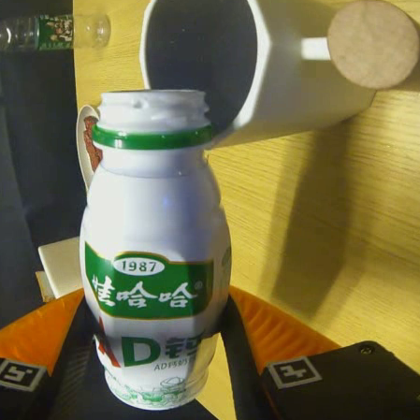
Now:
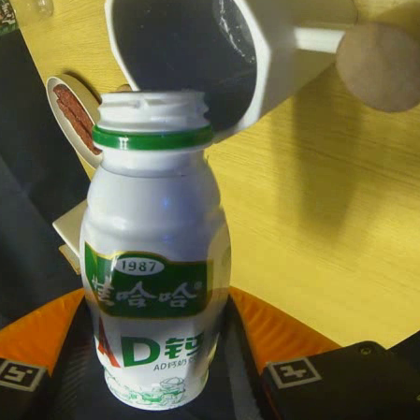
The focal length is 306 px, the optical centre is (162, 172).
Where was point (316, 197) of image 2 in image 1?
[304, 269]
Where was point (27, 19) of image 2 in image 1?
[83, 41]
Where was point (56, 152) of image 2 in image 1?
[66, 184]
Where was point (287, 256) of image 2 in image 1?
hidden
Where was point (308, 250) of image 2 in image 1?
hidden
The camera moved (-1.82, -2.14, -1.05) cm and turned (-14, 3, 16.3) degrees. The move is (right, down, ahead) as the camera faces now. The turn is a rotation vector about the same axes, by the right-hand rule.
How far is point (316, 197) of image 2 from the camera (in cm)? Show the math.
In image 1: (304, 269)
Lens distortion: too large to triangulate
Depth by eye ≈ 21.2 cm
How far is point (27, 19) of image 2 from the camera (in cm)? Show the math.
In image 1: (83, 41)
Lens distortion: too large to triangulate
Depth by eye ≈ 34.3 cm
